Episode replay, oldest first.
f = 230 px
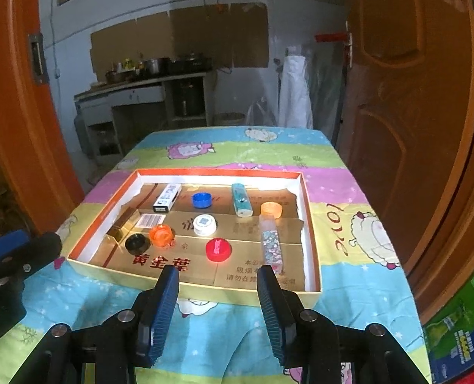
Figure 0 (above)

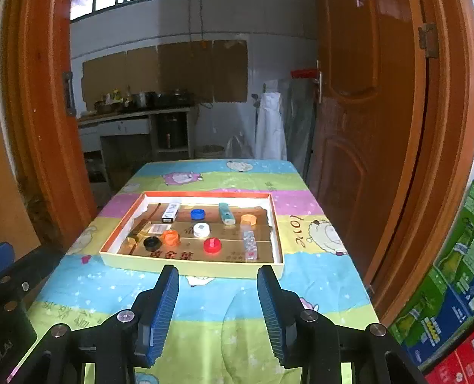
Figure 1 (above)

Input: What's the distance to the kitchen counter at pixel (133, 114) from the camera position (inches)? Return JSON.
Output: {"result_in": 68.2}
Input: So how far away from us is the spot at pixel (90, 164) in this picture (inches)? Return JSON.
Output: {"result_in": 77.9}
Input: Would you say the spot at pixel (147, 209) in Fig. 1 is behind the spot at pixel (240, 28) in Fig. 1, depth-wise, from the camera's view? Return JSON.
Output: {"result": false}
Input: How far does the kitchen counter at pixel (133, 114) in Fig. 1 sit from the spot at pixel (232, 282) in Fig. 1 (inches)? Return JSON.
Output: {"result_in": 71.5}
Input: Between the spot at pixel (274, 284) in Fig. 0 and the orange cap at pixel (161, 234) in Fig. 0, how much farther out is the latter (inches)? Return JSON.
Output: {"result_in": 7.7}
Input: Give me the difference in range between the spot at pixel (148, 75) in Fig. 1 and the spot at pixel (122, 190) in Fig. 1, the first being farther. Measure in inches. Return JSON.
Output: {"result_in": 57.3}
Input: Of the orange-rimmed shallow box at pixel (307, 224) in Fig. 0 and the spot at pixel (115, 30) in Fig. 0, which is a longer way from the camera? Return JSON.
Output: {"result": "spot at pixel (115, 30) in Fig. 0"}
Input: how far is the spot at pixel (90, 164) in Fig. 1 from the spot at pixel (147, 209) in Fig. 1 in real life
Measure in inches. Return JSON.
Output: {"result_in": 76.1}
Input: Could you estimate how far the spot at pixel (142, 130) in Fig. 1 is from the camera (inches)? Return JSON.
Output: {"result_in": 71.4}
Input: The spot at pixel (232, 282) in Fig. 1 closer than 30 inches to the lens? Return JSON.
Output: {"result": true}
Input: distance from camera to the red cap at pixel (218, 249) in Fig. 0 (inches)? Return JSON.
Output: {"result_in": 10.6}
